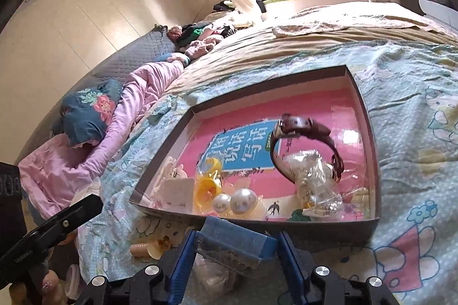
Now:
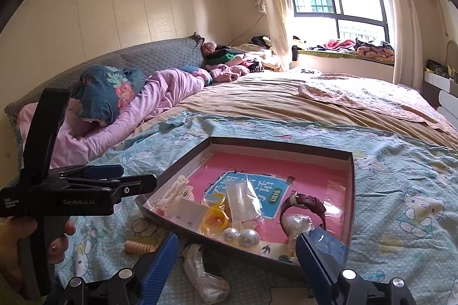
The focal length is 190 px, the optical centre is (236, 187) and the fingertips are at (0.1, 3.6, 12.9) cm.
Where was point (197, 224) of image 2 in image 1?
[189, 203]
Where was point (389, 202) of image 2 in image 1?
[411, 109]
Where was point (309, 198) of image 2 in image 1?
[299, 121]
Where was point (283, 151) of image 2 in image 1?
[271, 90]
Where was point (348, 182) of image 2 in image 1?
[354, 98]
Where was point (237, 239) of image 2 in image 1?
[229, 207]
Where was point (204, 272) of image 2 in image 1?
[203, 259]
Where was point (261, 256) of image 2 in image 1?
[267, 221]
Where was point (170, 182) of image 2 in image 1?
[159, 169]
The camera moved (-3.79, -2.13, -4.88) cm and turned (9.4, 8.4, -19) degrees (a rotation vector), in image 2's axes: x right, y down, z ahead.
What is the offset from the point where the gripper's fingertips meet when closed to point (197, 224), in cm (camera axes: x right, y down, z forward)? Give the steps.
In image 1: (189, 203)
Lens distortion: small
With the camera's turn undone = (189, 203) rotated by (-9.4, -8.4, 19) degrees = (149, 214)
Parallax in x = 149 − 197 = -48 px
Pixels from centre = 149 − 236 = -87 px
Depth = (focal length × move right − pixels from centre × move ahead) / parallax = (190 × (-3.79) − (-87) × (-4.88)) / (-48) = (-720.1 − 424.56) / (-48) = -1144.66 / (-48) = 23.8 cm
Right of the camera ≈ -5.1 cm
Down from the camera ≈ 4.8 cm
Offset = (right, down, depth) − fingertips = (-5.1, 4.8, 23.8) − (0.1, 3.6, 12.9) = (-5.2, 1.2, 10.9) cm
Between the fingers? no
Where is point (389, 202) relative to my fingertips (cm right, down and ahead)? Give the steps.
In image 1: (411, 109)
Lens distortion: too large to triangulate
Depth ≈ 21.5 cm
Right of the camera ≈ 22.8 cm
Down from the camera ≈ 2.3 cm
Offset = (right, down, depth) − fingertips = (22.8, 2.3, 21.5) − (0.1, 3.6, 12.9) = (22.7, -1.3, 8.6) cm
Between the fingers? no
